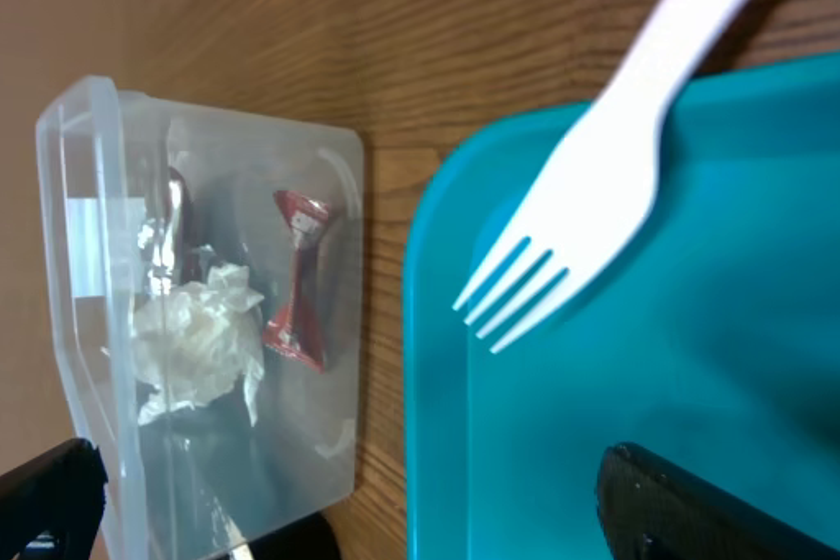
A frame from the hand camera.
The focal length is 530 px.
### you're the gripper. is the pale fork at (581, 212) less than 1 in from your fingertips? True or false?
false

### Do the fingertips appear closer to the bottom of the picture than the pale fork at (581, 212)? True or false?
true

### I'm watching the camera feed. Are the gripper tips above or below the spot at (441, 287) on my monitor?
below

